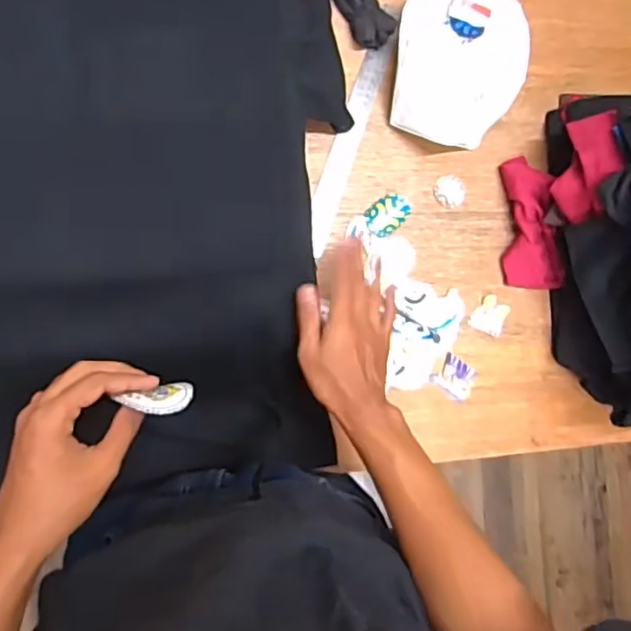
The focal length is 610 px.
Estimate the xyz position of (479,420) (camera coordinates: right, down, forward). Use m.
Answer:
(0.200, 0.126, 0.754)

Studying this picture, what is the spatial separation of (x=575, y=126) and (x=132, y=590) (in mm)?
628

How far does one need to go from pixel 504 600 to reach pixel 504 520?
1.25 metres

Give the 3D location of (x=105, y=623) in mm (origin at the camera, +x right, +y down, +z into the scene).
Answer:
(-133, 194, 398)

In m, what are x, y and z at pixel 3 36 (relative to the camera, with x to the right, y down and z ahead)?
(-0.300, -0.268, 0.561)

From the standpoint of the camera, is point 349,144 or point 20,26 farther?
point 349,144

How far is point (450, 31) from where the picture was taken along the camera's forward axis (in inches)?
28.23

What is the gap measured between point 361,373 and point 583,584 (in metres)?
1.39

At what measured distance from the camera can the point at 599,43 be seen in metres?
0.75

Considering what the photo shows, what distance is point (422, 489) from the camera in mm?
519

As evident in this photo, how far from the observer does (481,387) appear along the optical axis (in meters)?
0.76

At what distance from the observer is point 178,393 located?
1.602 ft

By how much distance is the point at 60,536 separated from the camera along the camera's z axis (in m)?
0.43

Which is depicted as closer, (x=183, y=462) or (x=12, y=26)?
(x=12, y=26)

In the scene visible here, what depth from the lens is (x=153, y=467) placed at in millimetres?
679

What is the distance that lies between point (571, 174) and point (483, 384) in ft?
0.88

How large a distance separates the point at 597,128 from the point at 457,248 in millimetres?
203

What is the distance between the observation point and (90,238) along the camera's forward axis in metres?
0.66

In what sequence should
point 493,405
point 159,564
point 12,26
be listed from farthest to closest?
point 493,405, point 12,26, point 159,564

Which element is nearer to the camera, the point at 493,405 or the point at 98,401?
the point at 98,401

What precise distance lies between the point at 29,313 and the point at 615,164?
2.092 ft

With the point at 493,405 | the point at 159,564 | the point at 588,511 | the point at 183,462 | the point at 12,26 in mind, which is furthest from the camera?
the point at 588,511

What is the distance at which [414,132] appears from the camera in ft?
2.30
